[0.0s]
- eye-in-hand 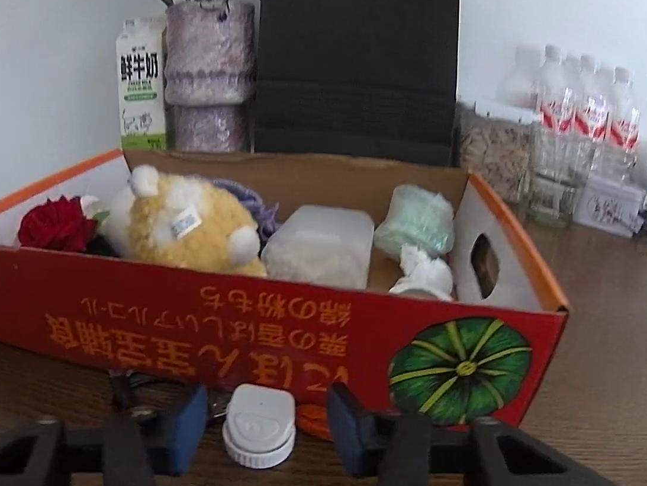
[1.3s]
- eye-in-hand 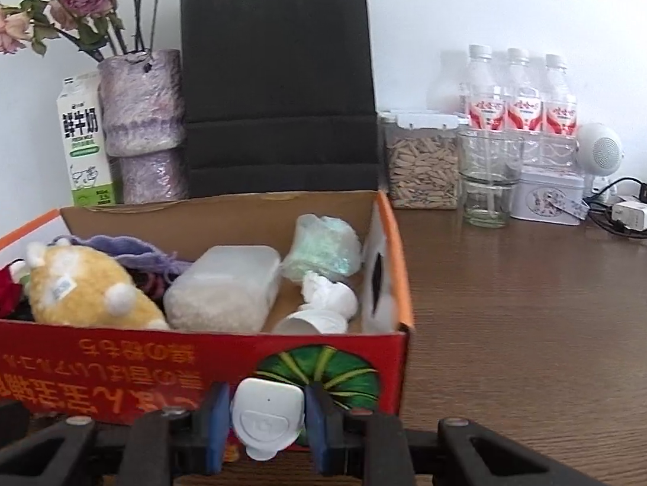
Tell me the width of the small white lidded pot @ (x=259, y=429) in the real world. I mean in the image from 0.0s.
2.9cm
